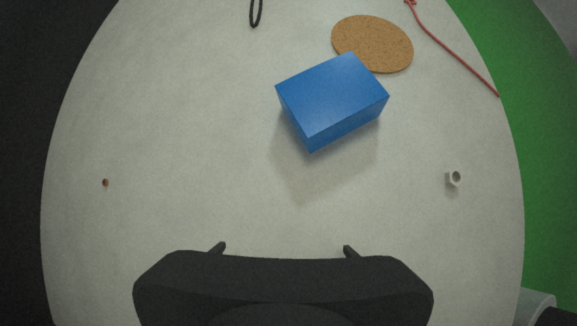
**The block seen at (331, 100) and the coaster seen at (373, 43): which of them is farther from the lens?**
My answer is the coaster.

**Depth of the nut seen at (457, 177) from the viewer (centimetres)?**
Maybe 15.1 cm.

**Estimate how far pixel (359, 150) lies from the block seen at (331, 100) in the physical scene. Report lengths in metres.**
They're about 0.052 m apart.

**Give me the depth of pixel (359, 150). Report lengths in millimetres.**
About 174 mm.

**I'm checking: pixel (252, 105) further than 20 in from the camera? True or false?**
False.

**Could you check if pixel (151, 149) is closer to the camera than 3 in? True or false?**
False.

